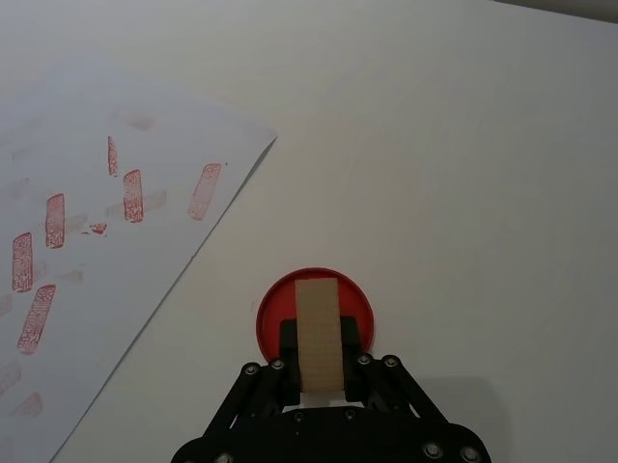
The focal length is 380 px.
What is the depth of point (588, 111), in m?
0.25
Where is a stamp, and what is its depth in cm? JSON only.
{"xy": [318, 333], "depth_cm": 15.4}
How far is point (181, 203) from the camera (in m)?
0.26
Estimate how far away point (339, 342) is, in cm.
15.2
